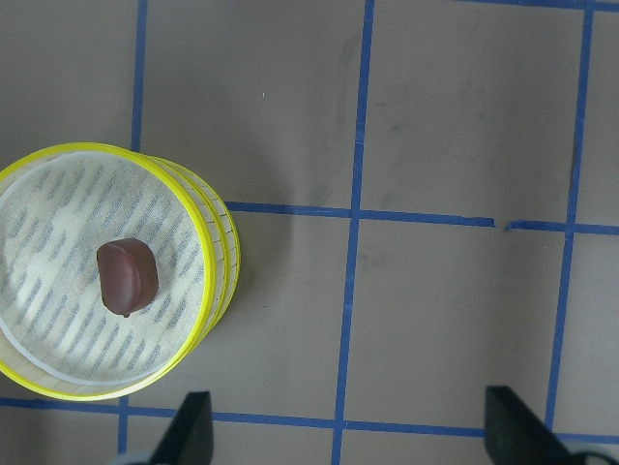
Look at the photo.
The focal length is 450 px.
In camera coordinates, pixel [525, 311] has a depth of 49 centimetres.
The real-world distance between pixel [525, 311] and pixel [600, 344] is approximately 9 centimetres.
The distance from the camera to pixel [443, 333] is 50 centimetres.
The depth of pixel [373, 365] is 50 centimetres.
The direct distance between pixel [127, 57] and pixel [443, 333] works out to 46 centimetres.
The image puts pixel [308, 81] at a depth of 48 centimetres.
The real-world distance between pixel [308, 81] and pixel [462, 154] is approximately 18 centimetres.
